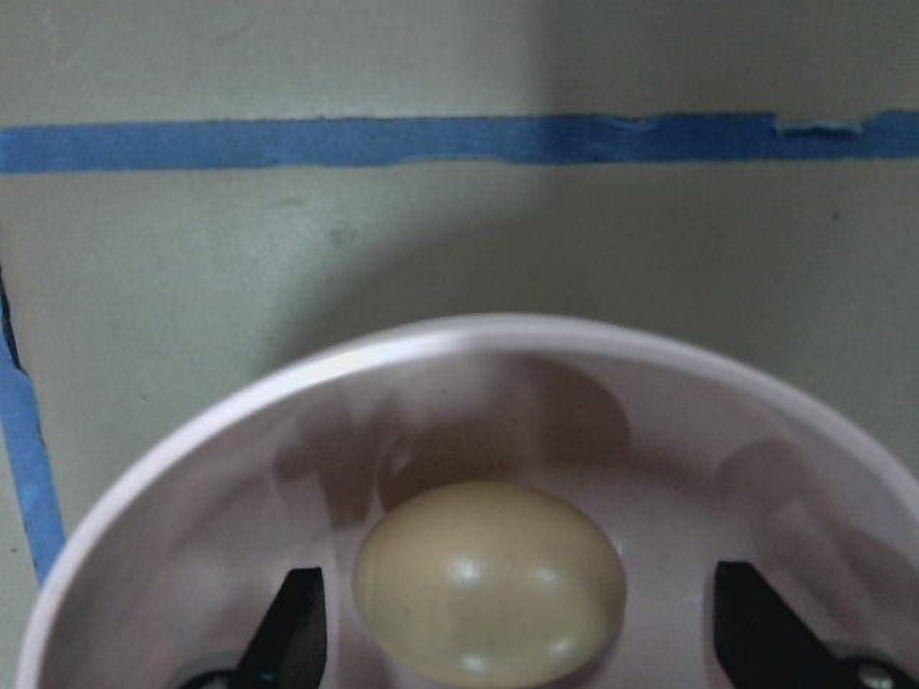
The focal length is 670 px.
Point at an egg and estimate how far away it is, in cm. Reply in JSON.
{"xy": [490, 584], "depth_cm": 13.0}
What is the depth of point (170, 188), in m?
0.14
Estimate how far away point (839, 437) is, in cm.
16.0
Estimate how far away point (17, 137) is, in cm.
14.1
